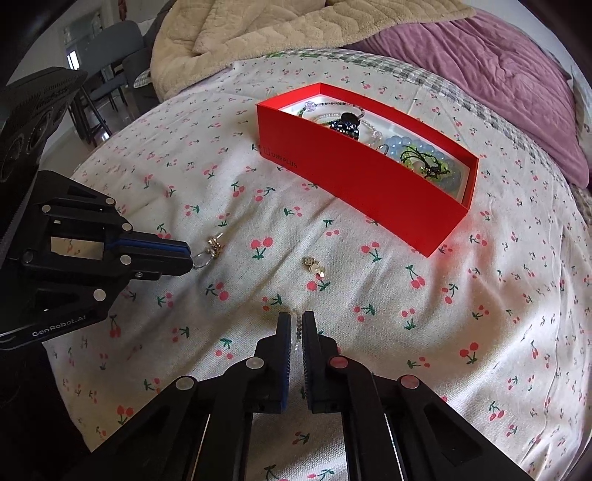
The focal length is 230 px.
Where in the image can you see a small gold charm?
[215, 244]
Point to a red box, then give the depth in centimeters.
[355, 173], 14.7 cm
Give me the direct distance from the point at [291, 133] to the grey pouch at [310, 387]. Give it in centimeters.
Not visible
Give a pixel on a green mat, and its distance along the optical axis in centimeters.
Not visible
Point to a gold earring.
[315, 264]
